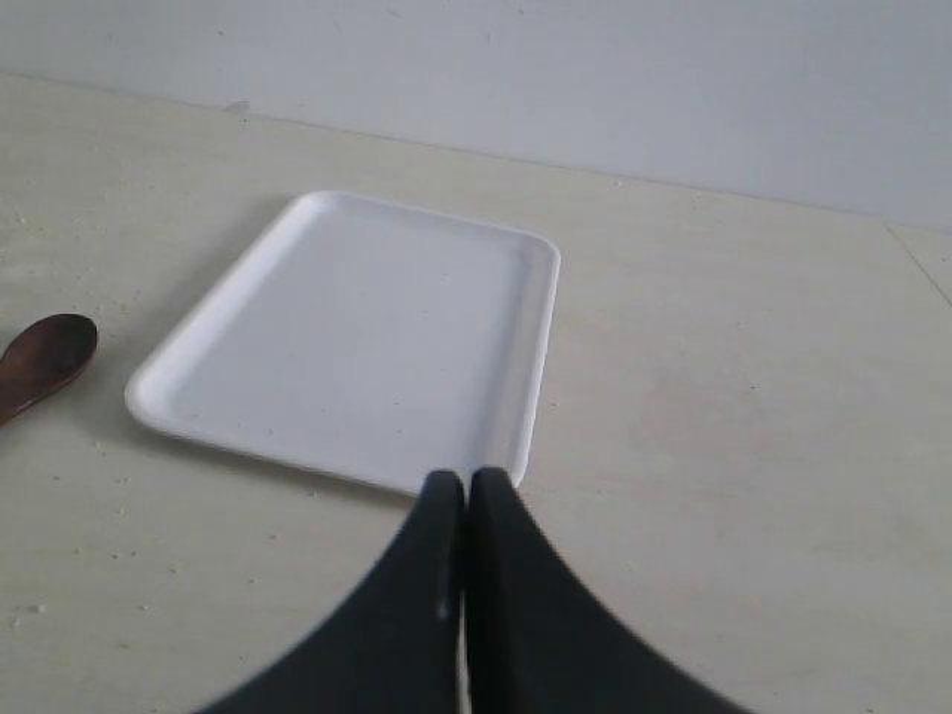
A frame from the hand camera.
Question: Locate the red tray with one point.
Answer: I can't answer that: there isn't a red tray in the photo.

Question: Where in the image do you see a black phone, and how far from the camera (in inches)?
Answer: There isn't a black phone in this view.

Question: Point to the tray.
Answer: (359, 329)

